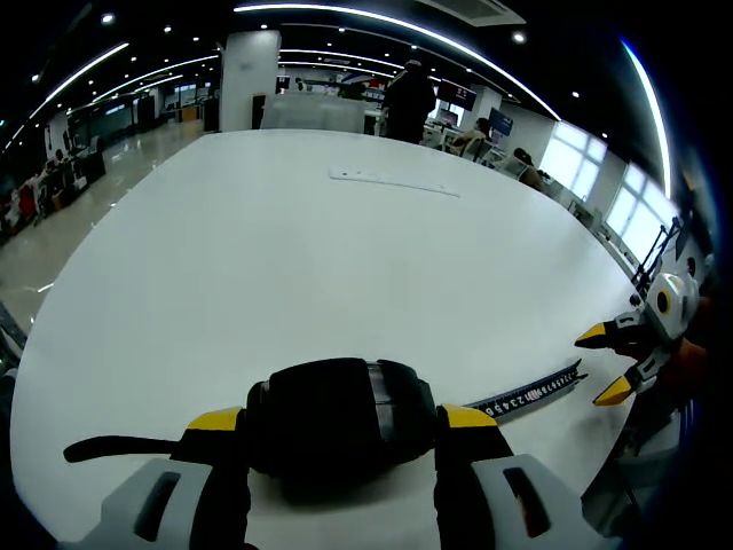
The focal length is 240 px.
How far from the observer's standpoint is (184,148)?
0.534 metres

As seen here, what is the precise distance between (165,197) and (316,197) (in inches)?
10.67

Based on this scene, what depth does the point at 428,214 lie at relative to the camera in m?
0.378

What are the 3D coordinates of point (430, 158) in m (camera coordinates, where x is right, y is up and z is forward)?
(0.275, 0.474, 0.749)

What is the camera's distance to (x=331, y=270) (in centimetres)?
23.9

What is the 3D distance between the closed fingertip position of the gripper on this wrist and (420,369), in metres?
0.080

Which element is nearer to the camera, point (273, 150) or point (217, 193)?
point (217, 193)

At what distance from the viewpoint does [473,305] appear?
0.242m

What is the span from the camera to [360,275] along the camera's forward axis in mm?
242

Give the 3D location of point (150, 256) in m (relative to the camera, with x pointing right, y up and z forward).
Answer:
(-0.235, 0.040, 0.207)

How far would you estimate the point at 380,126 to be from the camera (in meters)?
2.856

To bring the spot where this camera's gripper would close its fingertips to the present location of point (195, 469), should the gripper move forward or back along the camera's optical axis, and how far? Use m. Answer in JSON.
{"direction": "back", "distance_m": 0.067}

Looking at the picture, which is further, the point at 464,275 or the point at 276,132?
the point at 276,132

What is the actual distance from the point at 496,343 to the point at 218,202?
401 mm

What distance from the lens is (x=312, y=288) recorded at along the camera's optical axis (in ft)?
0.717

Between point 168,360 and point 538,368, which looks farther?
point 538,368

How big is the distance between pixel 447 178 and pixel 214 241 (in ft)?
2.010

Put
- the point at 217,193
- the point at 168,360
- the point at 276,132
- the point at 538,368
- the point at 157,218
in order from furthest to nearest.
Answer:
1. the point at 276,132
2. the point at 217,193
3. the point at 157,218
4. the point at 538,368
5. the point at 168,360

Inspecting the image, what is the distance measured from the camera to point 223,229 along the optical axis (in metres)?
0.260

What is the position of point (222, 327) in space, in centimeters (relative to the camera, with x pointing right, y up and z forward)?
(-10.4, -2.9, 17.2)

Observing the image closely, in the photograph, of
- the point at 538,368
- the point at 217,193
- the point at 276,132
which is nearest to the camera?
the point at 538,368

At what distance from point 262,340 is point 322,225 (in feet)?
0.574

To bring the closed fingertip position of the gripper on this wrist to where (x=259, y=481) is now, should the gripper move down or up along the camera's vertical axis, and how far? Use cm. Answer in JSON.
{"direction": "down", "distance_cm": 5.5}

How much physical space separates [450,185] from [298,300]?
0.535m

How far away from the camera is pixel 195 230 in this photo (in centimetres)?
25.1

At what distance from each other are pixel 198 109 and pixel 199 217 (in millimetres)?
6099

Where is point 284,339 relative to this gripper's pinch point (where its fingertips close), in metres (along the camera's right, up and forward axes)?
(-0.056, 0.021, 0.061)
